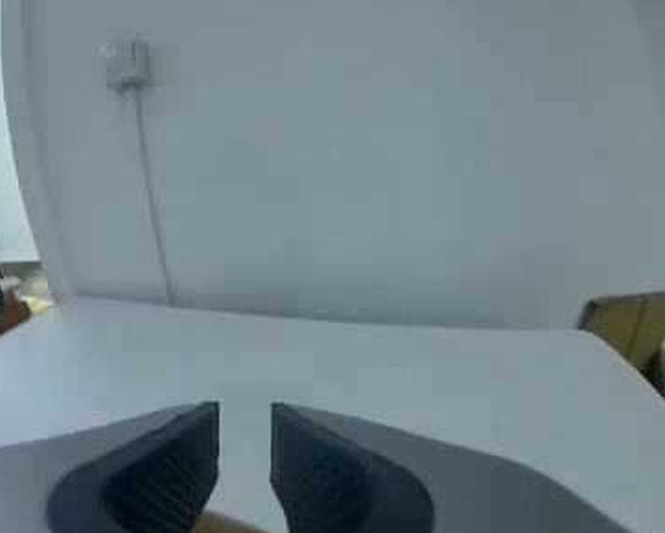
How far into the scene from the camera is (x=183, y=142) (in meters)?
0.458

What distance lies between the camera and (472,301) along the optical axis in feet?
1.944

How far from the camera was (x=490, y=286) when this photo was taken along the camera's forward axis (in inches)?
22.95

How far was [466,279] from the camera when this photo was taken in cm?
57.6

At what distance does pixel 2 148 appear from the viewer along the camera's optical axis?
2.013 ft

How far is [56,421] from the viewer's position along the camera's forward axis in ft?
0.757

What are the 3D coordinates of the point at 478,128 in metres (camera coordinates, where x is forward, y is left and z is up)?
(0.491, -0.282, 0.249)

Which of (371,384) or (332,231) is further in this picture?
(332,231)

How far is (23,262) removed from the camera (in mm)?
848

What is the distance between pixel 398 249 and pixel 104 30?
2.520 feet

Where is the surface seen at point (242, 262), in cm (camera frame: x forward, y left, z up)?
(55.2, 18.4, 0.8)

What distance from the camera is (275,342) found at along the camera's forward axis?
45.7 cm

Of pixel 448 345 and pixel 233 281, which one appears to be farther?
pixel 233 281

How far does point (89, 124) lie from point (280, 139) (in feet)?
1.423

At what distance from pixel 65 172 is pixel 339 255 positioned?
667 mm

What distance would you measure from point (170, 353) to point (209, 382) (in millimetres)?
107

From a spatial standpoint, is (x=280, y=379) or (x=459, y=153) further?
(x=459, y=153)

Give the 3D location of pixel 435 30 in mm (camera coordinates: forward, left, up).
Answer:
(440, -221, 429)

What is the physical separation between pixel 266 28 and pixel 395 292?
56.1 centimetres

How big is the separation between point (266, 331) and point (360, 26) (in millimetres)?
583

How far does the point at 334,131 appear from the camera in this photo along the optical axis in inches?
19.03
